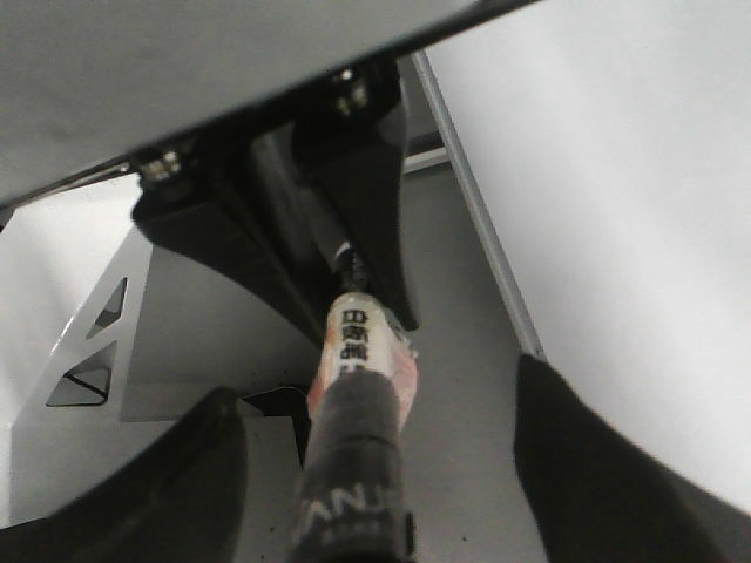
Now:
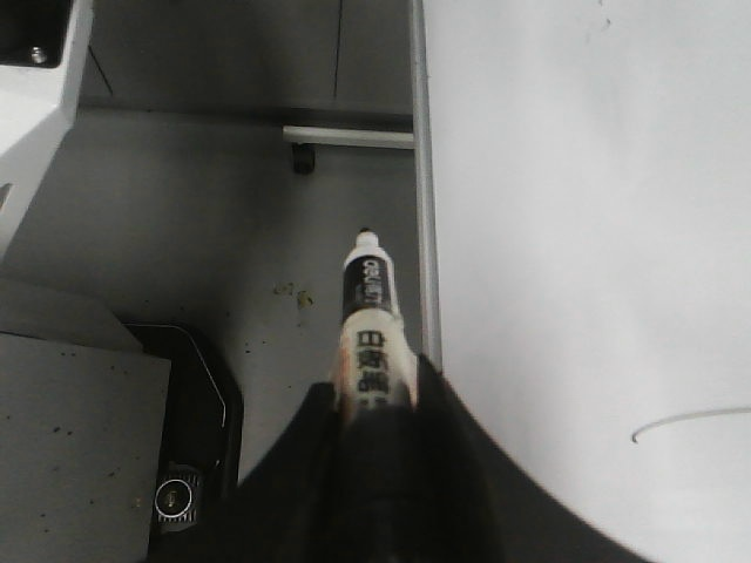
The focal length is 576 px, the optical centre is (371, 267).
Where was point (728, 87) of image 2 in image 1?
out of view
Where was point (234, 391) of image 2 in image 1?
hidden
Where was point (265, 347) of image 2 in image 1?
hidden
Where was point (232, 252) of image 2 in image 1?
hidden
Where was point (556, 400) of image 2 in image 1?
[639, 301]
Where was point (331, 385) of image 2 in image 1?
on the gripper
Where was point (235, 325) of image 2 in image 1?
hidden
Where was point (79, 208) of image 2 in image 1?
[171, 312]
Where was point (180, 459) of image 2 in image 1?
hidden
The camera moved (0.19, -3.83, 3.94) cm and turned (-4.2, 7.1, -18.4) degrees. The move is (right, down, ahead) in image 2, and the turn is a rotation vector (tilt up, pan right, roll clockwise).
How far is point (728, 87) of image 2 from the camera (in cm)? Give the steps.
Match in image 1: out of view, so can't triangulate
Depth ≈ 28.4 cm
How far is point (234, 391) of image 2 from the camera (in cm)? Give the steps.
Match in image 1: hidden, so can't triangulate
Depth ≈ 100.3 cm
